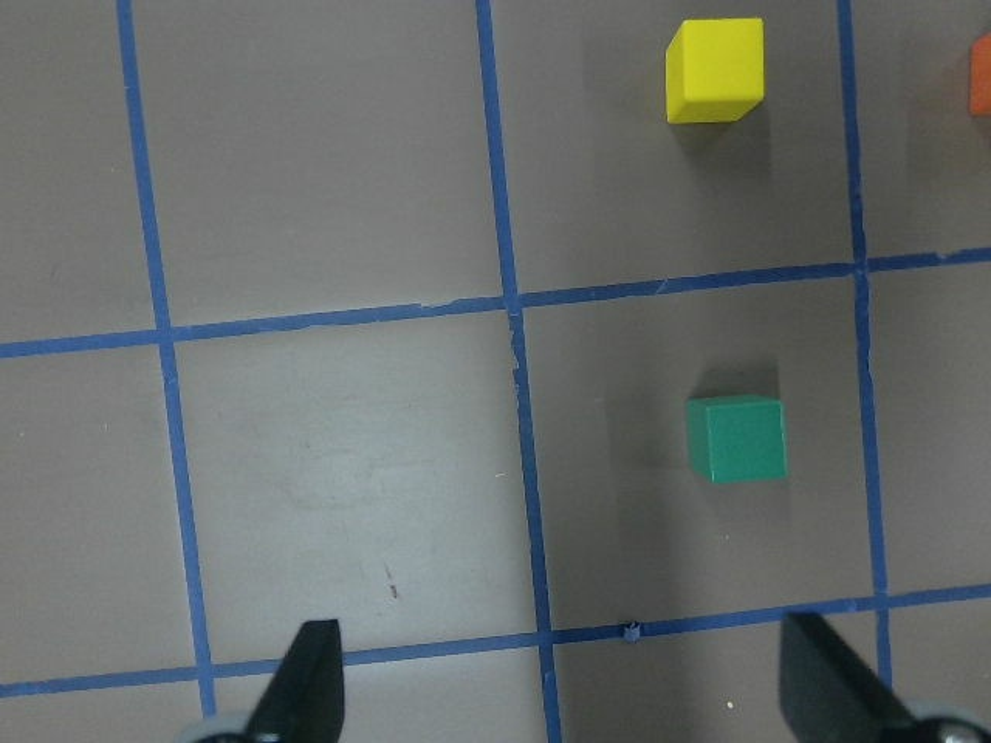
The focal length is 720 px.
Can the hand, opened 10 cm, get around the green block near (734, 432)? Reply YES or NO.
YES

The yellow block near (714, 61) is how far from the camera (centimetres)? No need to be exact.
It's about 43 cm away.

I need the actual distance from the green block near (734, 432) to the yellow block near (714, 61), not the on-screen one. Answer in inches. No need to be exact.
That's roughly 9 in.

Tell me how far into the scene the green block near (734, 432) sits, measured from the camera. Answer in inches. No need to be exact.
About 18 in from the camera.

